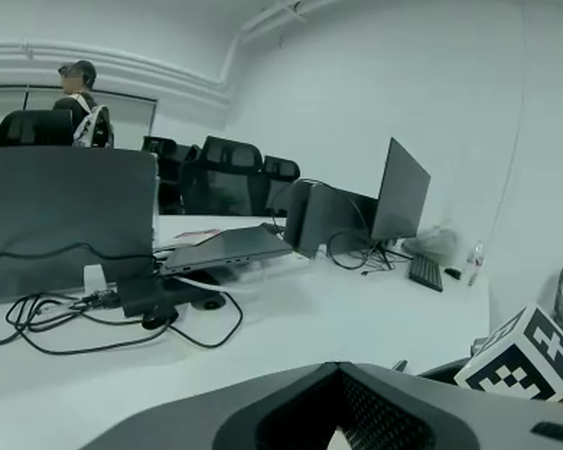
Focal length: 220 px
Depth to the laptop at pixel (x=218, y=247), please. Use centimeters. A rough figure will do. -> roughly 50 cm
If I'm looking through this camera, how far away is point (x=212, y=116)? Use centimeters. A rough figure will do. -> roughly 322 cm
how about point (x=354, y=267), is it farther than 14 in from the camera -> yes
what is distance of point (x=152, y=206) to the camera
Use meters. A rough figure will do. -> roughly 0.40 m
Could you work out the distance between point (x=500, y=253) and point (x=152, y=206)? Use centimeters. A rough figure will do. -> roughly 156 cm
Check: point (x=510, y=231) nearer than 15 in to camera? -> no
